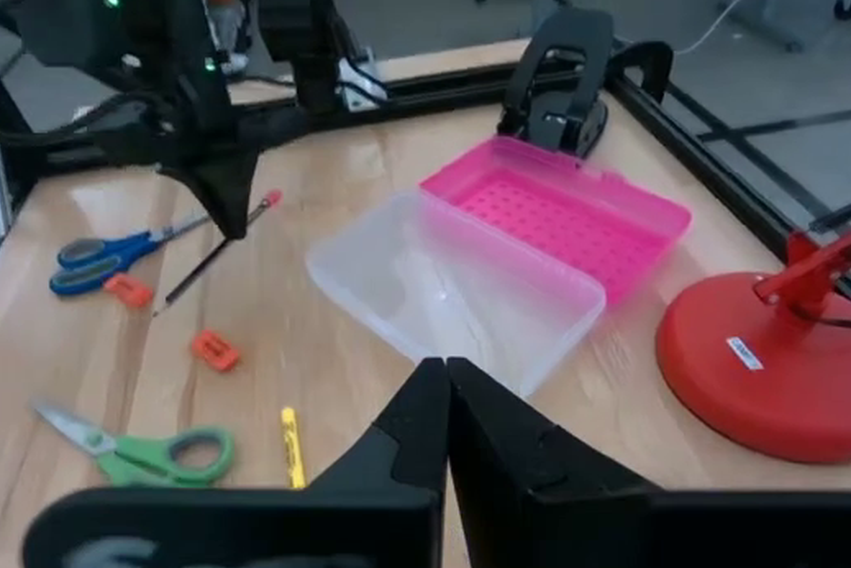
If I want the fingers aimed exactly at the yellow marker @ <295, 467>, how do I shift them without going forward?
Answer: left by 7.3cm / down by 17.5cm
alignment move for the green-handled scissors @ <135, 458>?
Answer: left by 18.3cm / down by 17.7cm
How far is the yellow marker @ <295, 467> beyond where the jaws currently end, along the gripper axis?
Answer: about 18.5cm
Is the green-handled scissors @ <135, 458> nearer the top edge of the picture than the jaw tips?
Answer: no
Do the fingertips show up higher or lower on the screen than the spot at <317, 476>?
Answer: higher
